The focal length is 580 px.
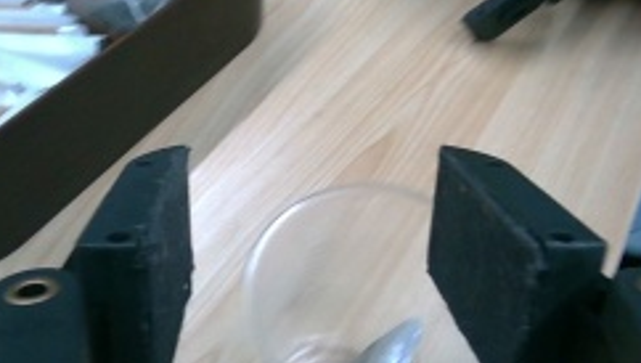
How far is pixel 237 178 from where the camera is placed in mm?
278

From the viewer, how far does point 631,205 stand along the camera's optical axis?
298 mm

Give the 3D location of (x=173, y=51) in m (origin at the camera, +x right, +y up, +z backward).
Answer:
(-0.070, 0.062, -0.271)

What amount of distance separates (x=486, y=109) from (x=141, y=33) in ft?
0.62

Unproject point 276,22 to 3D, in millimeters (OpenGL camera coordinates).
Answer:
(-28, 97, -356)

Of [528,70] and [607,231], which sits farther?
[528,70]

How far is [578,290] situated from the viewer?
0.08 meters

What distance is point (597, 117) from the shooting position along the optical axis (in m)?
0.33

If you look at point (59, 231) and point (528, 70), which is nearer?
point (59, 231)

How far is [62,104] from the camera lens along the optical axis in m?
0.22

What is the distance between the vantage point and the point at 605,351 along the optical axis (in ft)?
0.25

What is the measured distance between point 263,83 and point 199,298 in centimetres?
13.4

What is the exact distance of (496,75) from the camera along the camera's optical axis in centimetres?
34.7

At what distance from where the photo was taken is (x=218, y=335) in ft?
0.75

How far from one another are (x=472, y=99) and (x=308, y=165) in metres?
0.11

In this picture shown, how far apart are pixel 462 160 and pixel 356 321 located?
0.442ft

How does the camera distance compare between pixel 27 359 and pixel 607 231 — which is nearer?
pixel 27 359

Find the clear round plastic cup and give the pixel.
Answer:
(361, 332)
